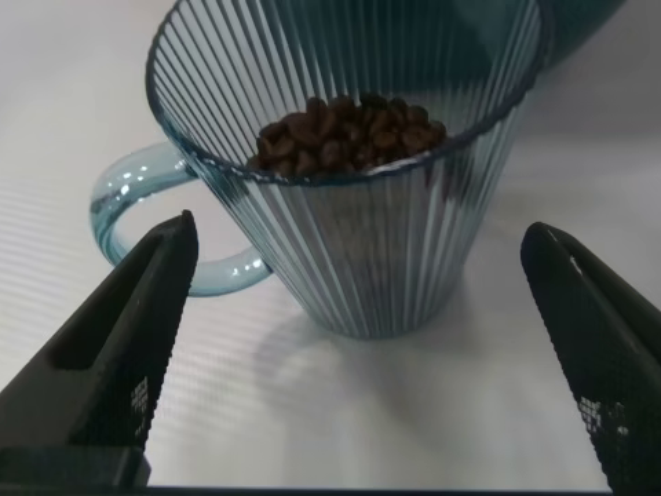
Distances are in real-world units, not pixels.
Euclidean distance the spot at pixel column 247, row 398 to the spot at pixel column 22, row 210: 0.167 m
Euclidean distance the spot at pixel column 225, row 168 to the spot at pixel column 369, row 403: 0.114 m
Euclidean distance the spot at pixel column 36, row 106 to the spot at pixel column 262, row 310: 0.214 m
the spot at pixel column 22, row 210 depth: 0.235 m
